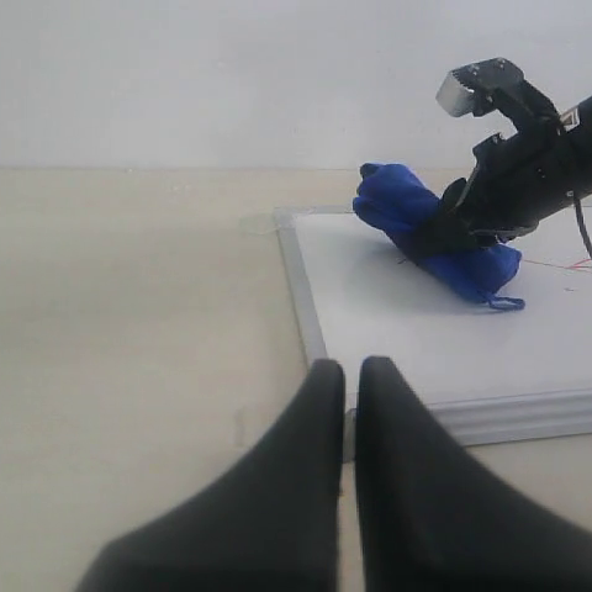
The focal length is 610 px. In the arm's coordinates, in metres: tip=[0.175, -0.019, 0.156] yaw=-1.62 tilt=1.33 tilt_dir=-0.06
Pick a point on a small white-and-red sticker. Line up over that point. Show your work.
Small white-and-red sticker: pixel (569, 120)
Spot straight below the gripper: below the picture
Offset right in the picture ≈ 0.138 m
Offset up in the picture ≈ 0.293 m
Picture right, in the arm's axes = (cos(yaw), sin(yaw)) = (cos(-1.62), sin(-1.62)) = (-0.049, -0.999)
Picture up, in the arm's axes = (-sin(yaw), cos(yaw)) = (0.999, -0.049)
Move = offset right × picture right + offset up × picture up = 0.138 × (-0.049, -0.999) + 0.293 × (0.999, -0.049) = (0.286, -0.152) m
Target = tip + move = (0.175, -0.019) + (0.286, -0.152) = (0.461, -0.171) m
Length of the move = √(0.286² + (-0.152)²) = 0.324 m
Already lined up (within 0.02 m)? 0.324 ≥ 0.02, so no
